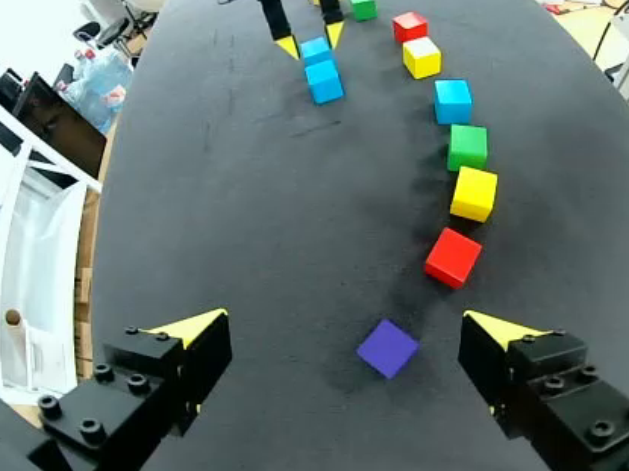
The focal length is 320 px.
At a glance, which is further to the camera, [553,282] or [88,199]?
[88,199]

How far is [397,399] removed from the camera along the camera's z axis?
8.24 inches

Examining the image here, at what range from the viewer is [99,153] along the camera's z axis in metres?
1.58

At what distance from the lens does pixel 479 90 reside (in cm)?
27.0

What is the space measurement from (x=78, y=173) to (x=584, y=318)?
1.91m

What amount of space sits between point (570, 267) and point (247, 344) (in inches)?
10.74

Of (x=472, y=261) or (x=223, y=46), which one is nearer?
(x=472, y=261)

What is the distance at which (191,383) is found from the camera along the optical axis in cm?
8.3

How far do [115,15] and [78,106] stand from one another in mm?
1037

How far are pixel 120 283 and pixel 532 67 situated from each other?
0.53 m

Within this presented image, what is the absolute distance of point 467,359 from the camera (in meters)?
0.10

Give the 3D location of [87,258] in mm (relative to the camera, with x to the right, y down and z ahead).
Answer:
(-1175, 152, 1344)

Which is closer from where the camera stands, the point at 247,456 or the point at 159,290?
the point at 247,456

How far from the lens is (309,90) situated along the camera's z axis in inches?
12.74

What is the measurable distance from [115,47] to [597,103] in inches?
101.18

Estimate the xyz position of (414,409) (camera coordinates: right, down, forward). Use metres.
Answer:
(0.070, 0.131, 0.203)

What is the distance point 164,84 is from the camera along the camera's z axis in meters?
0.42

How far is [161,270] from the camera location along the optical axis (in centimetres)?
30.3

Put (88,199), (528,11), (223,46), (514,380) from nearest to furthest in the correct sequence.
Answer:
(514,380) < (528,11) < (223,46) < (88,199)

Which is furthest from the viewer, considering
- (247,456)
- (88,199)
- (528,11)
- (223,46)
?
(88,199)

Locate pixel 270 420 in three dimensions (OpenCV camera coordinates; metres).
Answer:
(-0.038, 0.150, 0.226)

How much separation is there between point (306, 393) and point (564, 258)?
231 millimetres

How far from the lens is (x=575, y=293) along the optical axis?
18.8 centimetres
